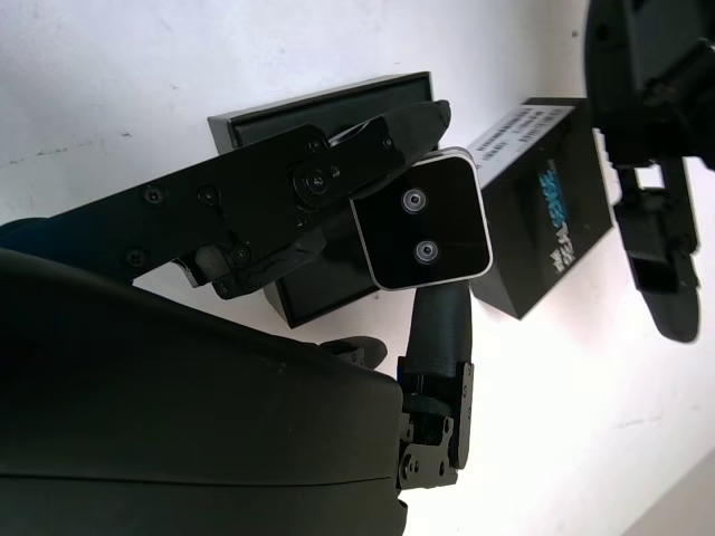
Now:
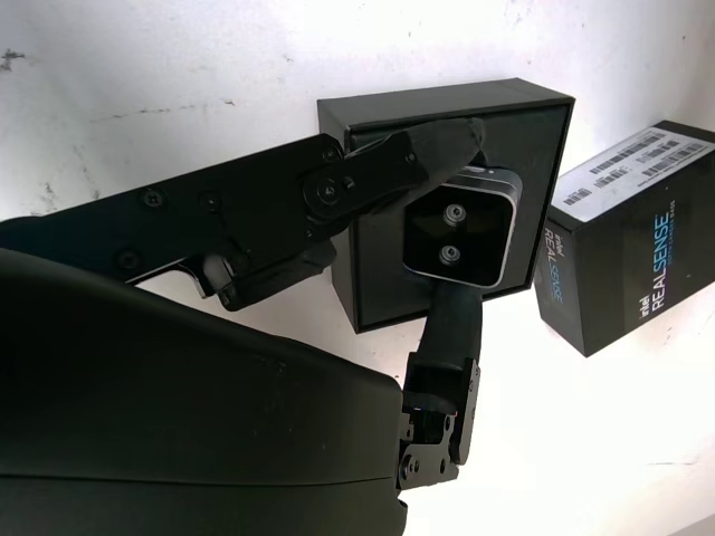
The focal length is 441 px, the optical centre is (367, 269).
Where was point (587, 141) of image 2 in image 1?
[468, 125]
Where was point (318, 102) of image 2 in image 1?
[209, 119]
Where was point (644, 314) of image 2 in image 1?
[559, 269]
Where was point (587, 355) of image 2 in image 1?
[519, 318]
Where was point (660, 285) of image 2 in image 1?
[565, 239]
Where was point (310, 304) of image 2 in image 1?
[245, 319]
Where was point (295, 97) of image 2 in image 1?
[187, 120]
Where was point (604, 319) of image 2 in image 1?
[525, 280]
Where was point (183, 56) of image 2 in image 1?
[72, 97]
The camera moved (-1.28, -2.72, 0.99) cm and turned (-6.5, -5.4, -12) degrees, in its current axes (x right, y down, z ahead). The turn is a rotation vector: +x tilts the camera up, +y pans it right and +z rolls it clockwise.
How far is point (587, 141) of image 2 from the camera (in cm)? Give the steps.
Same point in image 1: (468, 125)
Lens distortion: small
Corrected for the turn = (468, 125) rotated by (6.5, 5.4, 12) degrees = (554, 93)
Disparity in y = 93 - 141 = -48 px
Pixels from centre = 93 - 269 = -176 px
Depth = (focal length * move down - pixels from centre * move ahead) / disparity = (441 * (-2.72) - (-176) * 0.99) / (-48) = (-1199.52 - (-174.24)) / (-48) = -1025.28 / (-48) = 21.4 cm
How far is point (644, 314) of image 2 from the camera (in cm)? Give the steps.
Same point in image 1: (559, 269)
Lens distortion: small
Corrected for the turn = (559, 269) rotated by (6.5, 5.4, 12) degrees = (612, 264)
Disparity in y = 264 - 314 = -50 px
Pixels from centre = 264 - 269 = -5 px
Depth = (focal length * move down - pixels from centre * move ahead) / disparity = (441 * (-2.72) - (-5) * 0.99) / (-50) = (-1199.52 - (-4.95)) / (-50) = -1194.57 / (-50) = 23.9 cm
